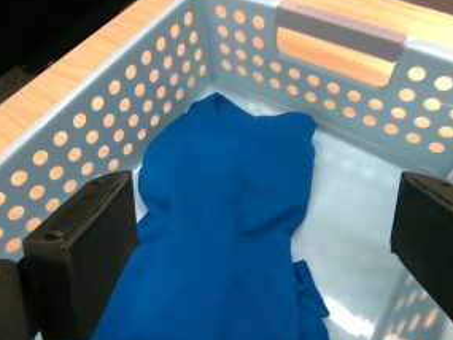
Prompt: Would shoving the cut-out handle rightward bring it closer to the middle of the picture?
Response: no

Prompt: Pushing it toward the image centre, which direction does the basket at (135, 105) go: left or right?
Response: right

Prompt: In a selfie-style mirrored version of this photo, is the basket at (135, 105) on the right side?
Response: yes

